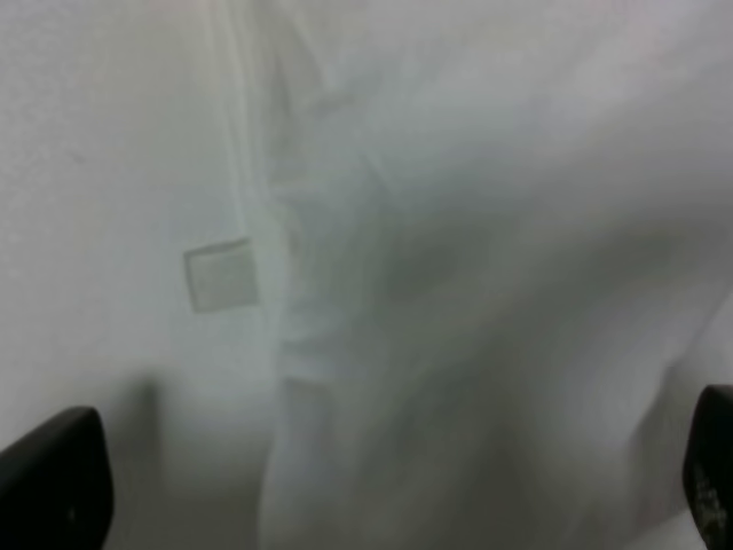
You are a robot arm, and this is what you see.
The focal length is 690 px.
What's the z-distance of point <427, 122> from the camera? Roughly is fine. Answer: 16 centimetres
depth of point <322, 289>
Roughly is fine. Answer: 15 centimetres
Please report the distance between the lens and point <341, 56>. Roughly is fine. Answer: 15 centimetres
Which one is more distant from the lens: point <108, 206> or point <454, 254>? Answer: point <454, 254>
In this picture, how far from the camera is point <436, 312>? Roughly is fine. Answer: 17 centimetres
